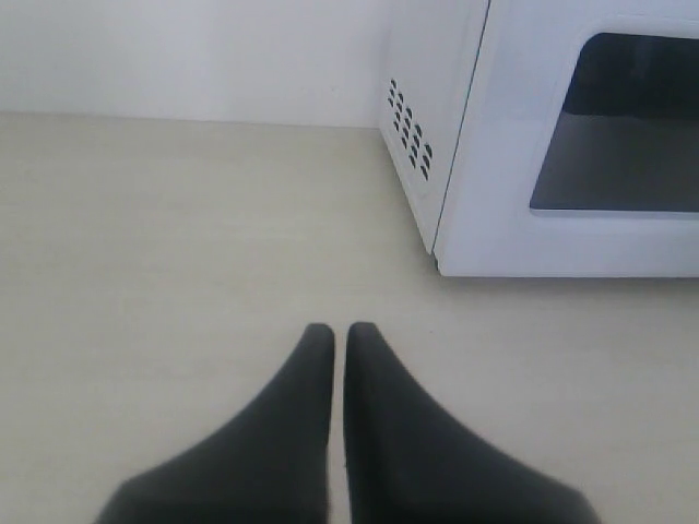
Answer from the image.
<question>Find the depth of point (404, 451). Reply in plain English.</question>
<answer>From the lens, point (404, 451) is about 2.6 inches away.</answer>
<question>Which of point (252, 312) and point (359, 417) is the camera farther from? Reply in plain English.</question>
<answer>Between point (252, 312) and point (359, 417), the greater distance from the camera belongs to point (252, 312).</answer>
<question>please estimate depth for point (248, 445)
Reply in plain English.</question>
<answer>The estimated depth of point (248, 445) from the camera is 2.7 inches.</answer>
